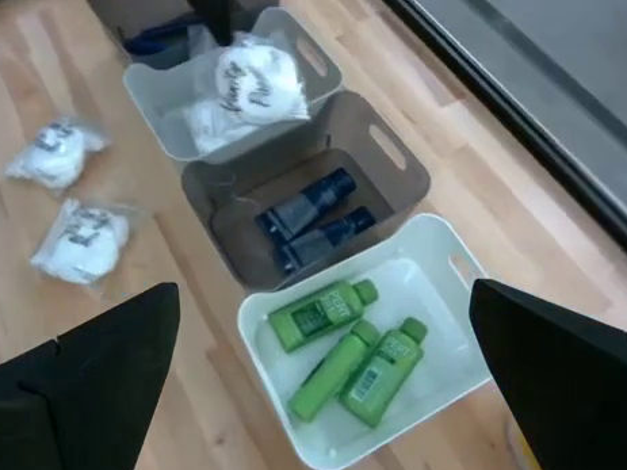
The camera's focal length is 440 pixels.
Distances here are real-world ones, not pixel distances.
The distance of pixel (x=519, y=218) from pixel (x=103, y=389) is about forty-eight centimetres.
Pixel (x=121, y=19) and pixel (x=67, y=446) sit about fifty-eight centimetres from each other.
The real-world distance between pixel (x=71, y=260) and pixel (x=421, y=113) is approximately forty-two centimetres.
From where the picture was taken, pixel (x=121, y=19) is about fifty-two centimetres away.
